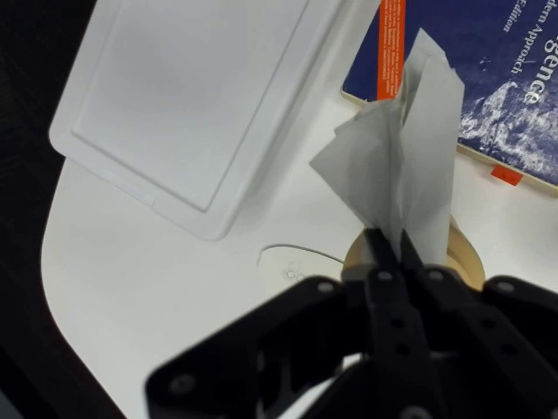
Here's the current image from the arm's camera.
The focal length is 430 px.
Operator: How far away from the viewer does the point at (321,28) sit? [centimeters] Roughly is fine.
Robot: 34 centimeters
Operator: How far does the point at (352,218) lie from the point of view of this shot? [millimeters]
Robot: 469 millimeters
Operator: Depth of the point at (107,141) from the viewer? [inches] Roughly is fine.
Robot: 16 inches
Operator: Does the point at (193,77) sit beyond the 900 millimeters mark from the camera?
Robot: no
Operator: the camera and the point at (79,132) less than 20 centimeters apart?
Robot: no
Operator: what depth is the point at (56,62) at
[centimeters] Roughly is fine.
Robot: 147 centimeters
